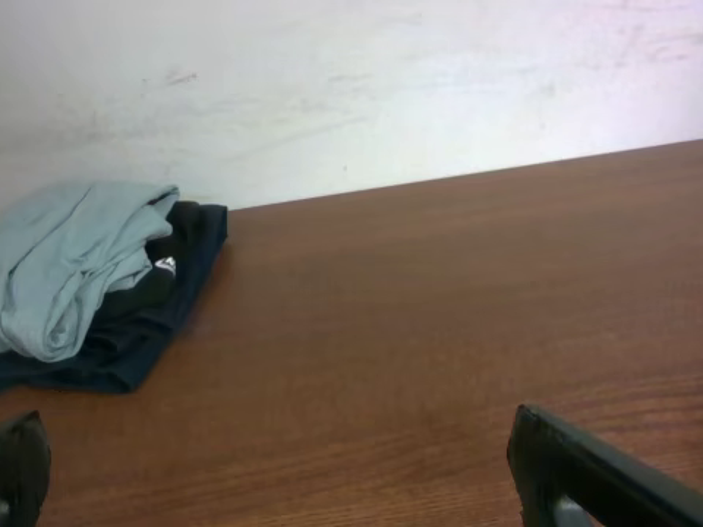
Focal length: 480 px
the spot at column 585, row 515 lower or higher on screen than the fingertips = Lower.
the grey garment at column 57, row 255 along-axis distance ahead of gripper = 28 cm.
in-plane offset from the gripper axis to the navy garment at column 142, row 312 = 11 cm left, 13 cm down.
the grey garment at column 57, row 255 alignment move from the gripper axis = 18 cm left, 9 cm down.
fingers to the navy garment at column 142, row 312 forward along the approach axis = 26 cm.
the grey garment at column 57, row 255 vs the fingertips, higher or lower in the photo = Higher.
